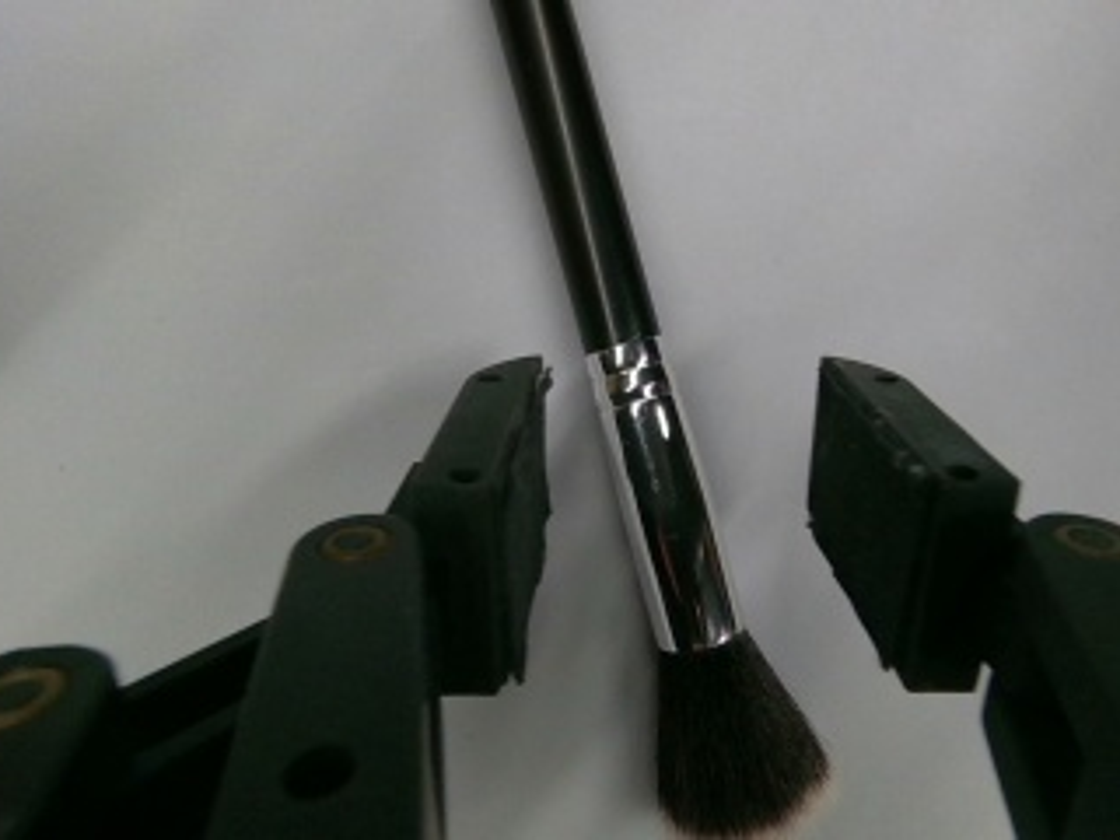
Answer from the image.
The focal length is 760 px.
* **width (the ferrule):** 12 mm.
* **the ferrule tip-to-tip length:** 46 mm.
* **range the makeup brush near [743, 764] to the ferrule near [652, 446]:** 47 mm.
